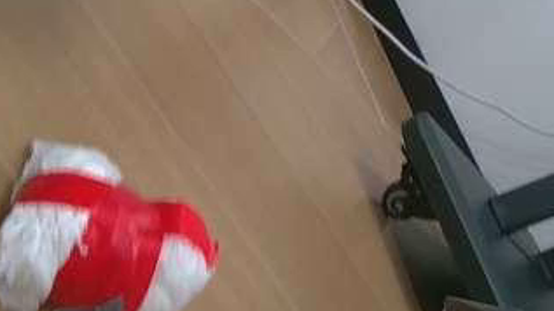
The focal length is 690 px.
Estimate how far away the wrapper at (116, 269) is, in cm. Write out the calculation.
Actual size ≈ 7.8 cm
Edges: (8, 205), (183, 308)
Apparent size = √((183 - 8)² + (308 - 205)²) = 203 px
Depth = focal length · actual size / apparent size = 690 · 7.8 / 203 = 26.5 cm
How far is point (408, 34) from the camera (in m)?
1.254
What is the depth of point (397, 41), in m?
1.260
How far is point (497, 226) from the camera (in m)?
0.719
